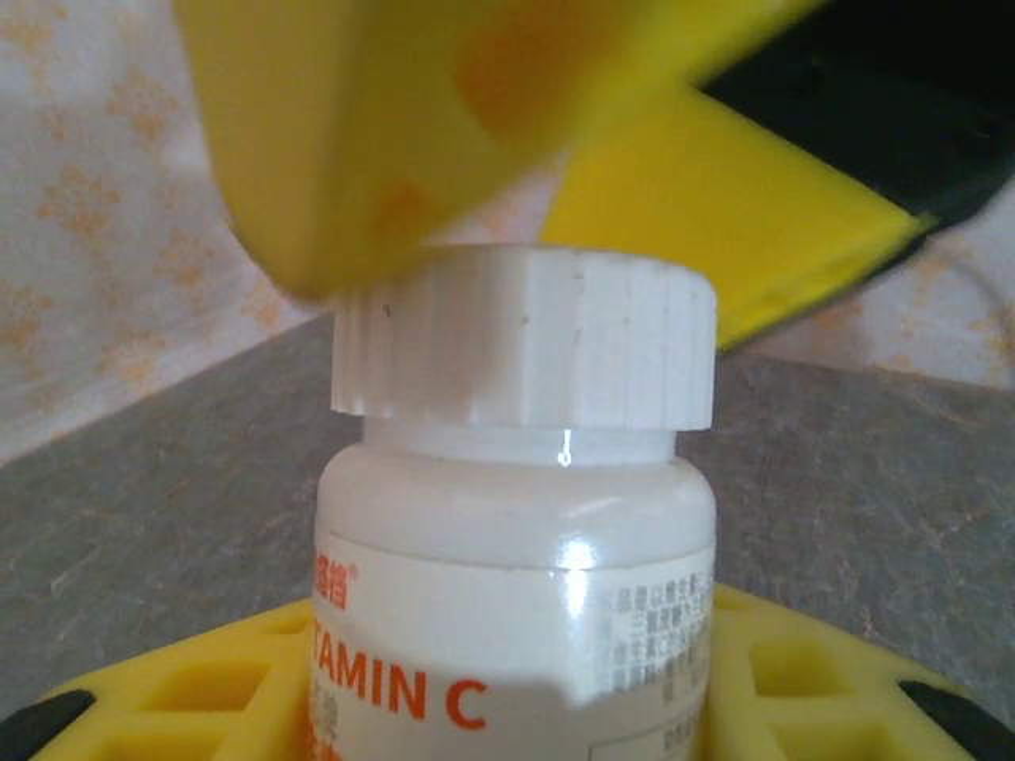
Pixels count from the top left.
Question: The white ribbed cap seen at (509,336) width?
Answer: 0.7 in

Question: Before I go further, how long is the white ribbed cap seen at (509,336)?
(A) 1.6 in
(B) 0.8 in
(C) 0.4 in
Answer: (A) 1.6 in

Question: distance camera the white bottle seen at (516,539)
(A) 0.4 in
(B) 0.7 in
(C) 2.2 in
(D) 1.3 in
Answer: (C) 2.2 in

